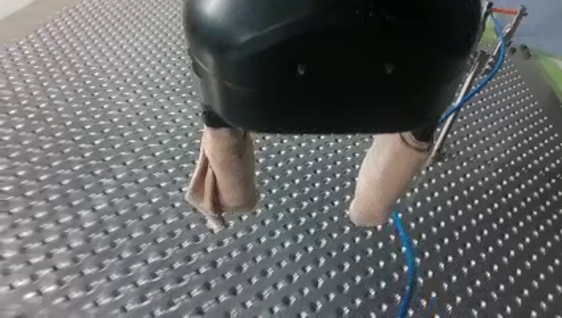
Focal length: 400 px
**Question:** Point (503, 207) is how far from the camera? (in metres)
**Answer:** 0.409 m

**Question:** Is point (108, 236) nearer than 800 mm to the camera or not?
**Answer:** yes

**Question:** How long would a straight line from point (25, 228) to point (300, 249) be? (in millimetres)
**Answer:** 219 mm

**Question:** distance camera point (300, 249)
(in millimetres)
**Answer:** 338 mm

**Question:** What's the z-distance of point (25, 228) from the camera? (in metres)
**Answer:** 0.318 m

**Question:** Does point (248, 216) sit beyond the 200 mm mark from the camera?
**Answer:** yes

